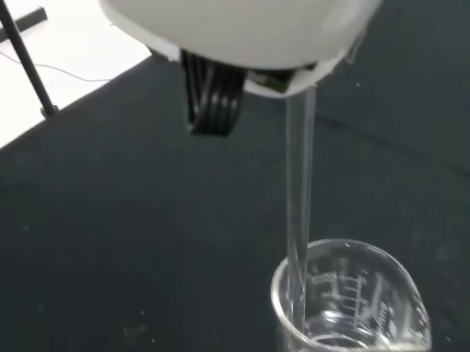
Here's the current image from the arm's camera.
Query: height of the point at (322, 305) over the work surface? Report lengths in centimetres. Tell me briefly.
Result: Measured up from the work surface, the point at (322, 305) is at 4.9 cm.
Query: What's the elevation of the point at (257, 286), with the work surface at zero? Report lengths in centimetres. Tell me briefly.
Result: Relative to the work surface, the height of the point at (257, 286) is 0.0 cm.
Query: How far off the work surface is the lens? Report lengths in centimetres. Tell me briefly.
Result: The camera is 31.7 cm above the work surface.
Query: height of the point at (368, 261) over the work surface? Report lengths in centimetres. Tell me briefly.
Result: Relative to the work surface, the height of the point at (368, 261) is 8.9 cm.
